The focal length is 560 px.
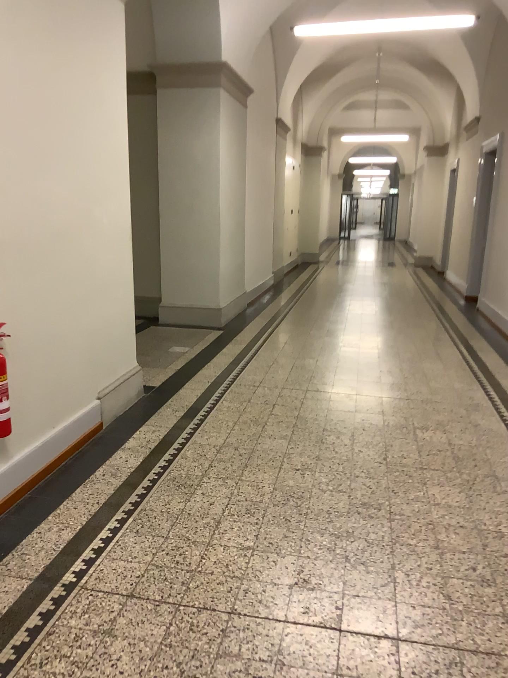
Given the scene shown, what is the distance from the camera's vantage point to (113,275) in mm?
3910

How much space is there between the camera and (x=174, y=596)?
217 cm

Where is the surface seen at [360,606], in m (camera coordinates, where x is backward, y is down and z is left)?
(-2.12, 1.04, -0.40)

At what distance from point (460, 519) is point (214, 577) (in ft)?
4.11

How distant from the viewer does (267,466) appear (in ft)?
10.7

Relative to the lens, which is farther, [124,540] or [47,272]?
[47,272]

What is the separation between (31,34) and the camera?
2.82 m

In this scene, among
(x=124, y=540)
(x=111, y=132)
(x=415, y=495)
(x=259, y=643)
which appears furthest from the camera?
(x=111, y=132)

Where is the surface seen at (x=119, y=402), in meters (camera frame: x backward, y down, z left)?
(-4.04, 0.51, 0.96)

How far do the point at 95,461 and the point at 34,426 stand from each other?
447mm

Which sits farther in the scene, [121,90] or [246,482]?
[121,90]

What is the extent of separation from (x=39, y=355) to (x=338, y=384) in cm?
253

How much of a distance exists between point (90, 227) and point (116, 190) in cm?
41

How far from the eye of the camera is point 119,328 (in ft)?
13.2

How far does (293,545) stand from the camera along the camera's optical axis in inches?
98.4

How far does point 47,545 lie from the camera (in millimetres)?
2465

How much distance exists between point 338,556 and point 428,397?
7.50ft

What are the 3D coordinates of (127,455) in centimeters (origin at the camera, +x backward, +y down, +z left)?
(-336, 74, 75)

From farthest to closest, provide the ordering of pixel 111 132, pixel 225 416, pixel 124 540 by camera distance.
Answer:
pixel 225 416
pixel 111 132
pixel 124 540

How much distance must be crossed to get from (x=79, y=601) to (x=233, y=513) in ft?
2.78

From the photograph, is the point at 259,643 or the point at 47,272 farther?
the point at 47,272

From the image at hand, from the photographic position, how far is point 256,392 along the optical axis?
450 centimetres

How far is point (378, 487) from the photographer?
9.92ft
